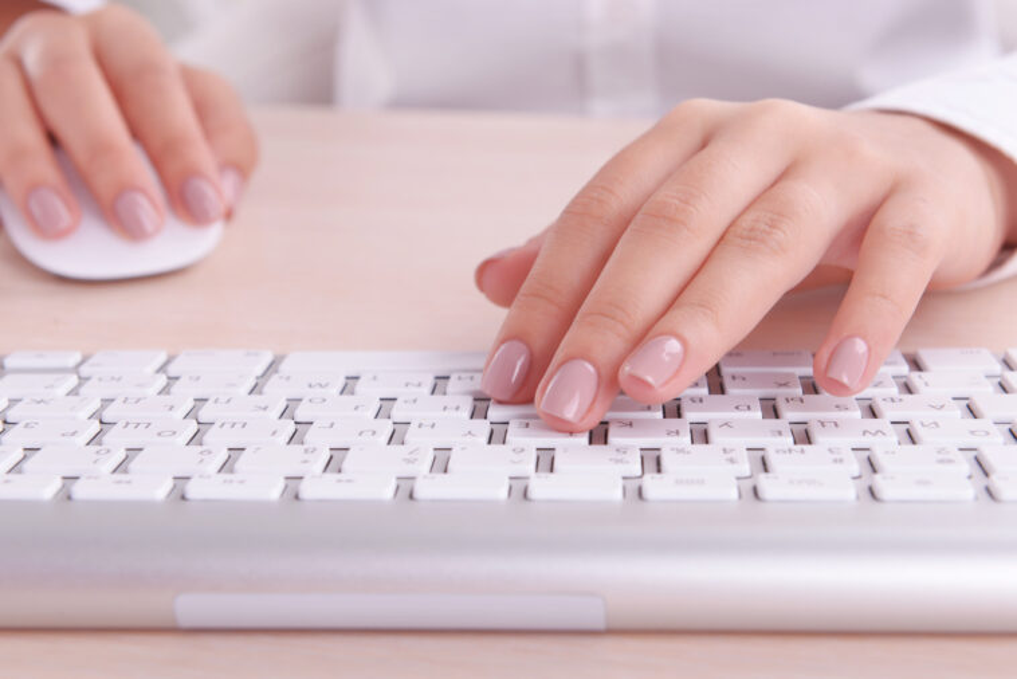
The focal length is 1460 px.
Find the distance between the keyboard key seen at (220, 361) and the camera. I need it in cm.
~27.8 cm.
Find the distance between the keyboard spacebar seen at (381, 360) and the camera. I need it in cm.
~27.8 cm.
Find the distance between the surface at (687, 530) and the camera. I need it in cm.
~21.6 cm.
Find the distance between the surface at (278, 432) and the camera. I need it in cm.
~24.3 cm.
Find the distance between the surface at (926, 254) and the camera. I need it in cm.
~27.9 cm.
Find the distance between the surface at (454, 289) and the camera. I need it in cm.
~33.0 cm.
